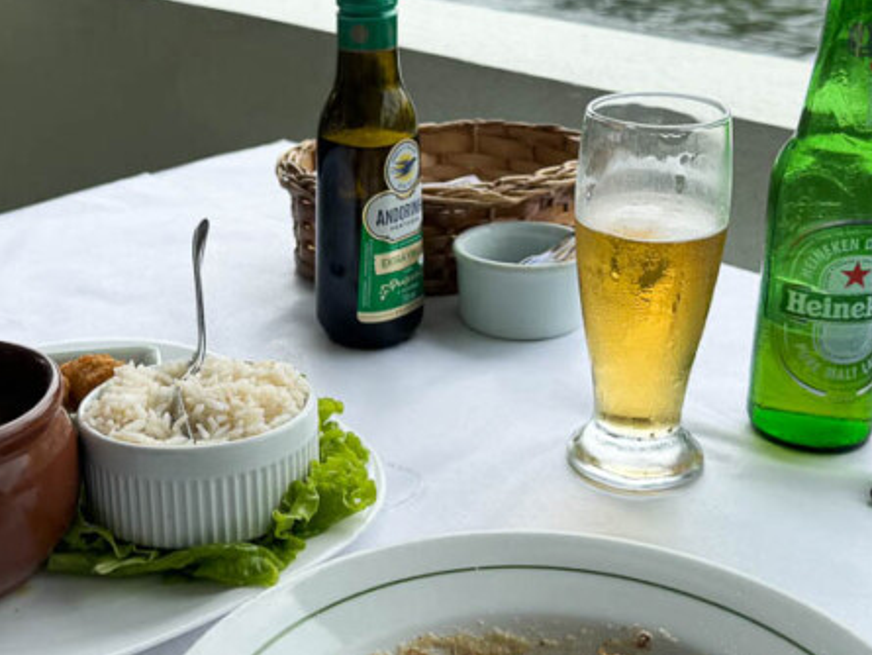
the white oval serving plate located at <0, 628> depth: 0.615 m
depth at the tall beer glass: 0.711 m
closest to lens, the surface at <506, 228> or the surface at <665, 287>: the surface at <665, 287>
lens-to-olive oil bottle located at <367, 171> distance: 0.809 m
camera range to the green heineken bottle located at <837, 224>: 0.713 m
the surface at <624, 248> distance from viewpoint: 0.713 m
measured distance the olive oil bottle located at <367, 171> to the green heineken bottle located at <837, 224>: 0.223 m
